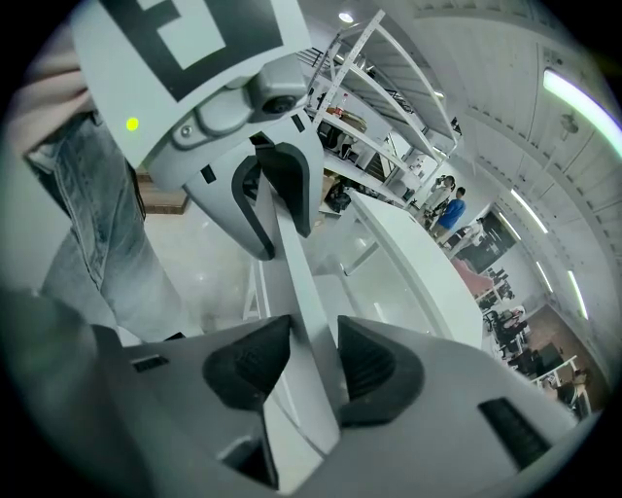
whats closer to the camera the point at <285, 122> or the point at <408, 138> point at <285, 122>
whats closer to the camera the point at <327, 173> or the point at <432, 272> point at <432, 272>
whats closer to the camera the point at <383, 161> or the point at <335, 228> point at <335, 228>
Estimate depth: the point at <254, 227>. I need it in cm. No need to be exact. 11
